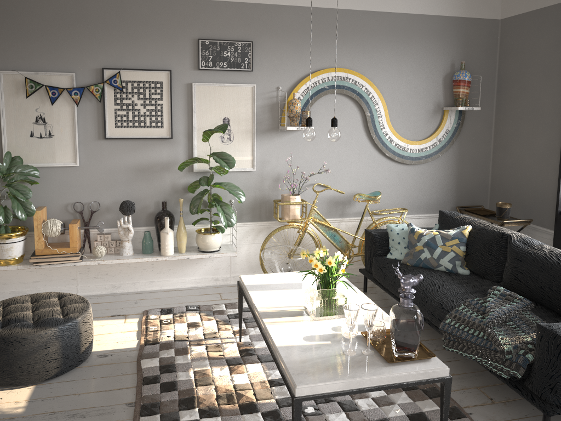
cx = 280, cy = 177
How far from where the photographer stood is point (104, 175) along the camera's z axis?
428 cm

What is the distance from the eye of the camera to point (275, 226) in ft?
15.5

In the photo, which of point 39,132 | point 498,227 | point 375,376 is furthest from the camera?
point 39,132

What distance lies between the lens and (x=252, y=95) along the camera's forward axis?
14.7 ft

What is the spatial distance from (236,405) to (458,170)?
3.52 m

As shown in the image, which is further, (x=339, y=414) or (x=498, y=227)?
(x=498, y=227)

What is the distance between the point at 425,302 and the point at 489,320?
2.12 ft

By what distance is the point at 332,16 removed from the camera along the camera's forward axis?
15.1 feet

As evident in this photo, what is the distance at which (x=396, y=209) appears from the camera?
16.0 feet

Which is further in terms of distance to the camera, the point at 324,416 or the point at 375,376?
the point at 324,416

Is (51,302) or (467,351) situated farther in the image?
(51,302)

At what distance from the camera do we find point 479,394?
284 cm

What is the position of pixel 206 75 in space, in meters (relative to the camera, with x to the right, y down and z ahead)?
(-0.67, -0.92, 4.38)

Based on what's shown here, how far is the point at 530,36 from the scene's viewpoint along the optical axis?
4.64 metres

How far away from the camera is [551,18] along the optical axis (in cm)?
438

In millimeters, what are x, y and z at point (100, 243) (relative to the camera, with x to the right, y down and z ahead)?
(-1576, 580, 4246)

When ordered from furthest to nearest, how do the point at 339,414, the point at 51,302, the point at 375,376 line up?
the point at 51,302 > the point at 339,414 > the point at 375,376

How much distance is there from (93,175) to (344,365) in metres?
2.97

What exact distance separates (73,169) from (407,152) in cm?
318

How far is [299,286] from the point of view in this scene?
3.15 m

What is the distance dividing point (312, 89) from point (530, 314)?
2670 millimetres

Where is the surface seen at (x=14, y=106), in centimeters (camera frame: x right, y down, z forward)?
(-220, -59, 401)

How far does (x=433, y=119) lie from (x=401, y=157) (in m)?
0.52
